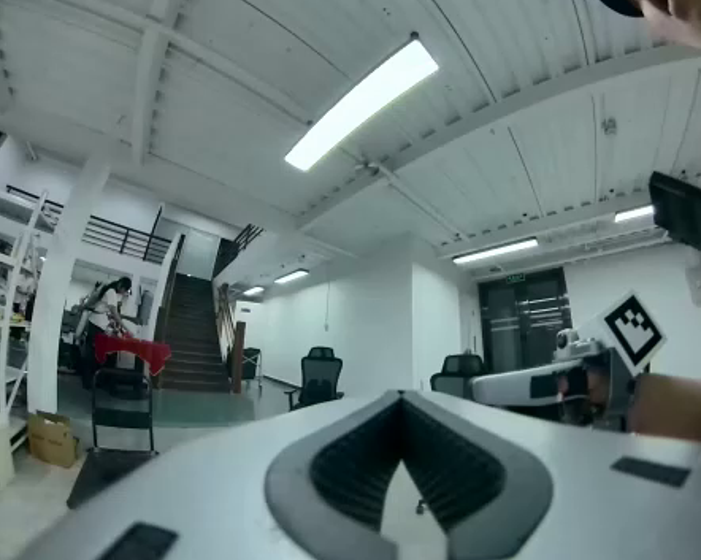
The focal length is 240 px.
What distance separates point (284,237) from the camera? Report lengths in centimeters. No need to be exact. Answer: approximately 333 centimeters
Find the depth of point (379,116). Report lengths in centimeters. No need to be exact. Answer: approximately 162 centimeters
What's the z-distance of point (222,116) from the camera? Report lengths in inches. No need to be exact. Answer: approximately 67 inches
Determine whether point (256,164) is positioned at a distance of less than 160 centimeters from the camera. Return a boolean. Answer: false
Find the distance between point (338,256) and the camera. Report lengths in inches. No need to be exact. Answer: approximately 179 inches
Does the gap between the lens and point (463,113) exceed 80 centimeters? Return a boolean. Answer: true
